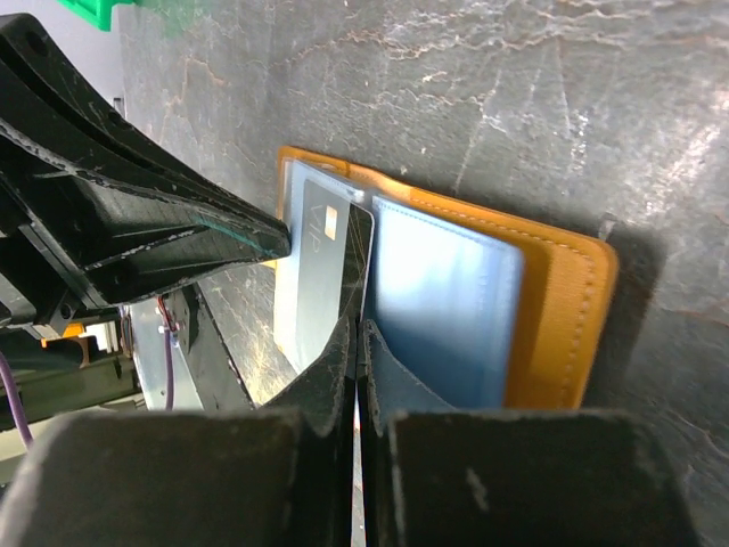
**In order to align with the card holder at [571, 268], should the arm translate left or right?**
Right

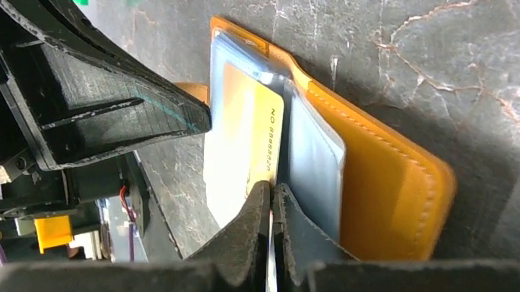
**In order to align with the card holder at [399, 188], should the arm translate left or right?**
Right

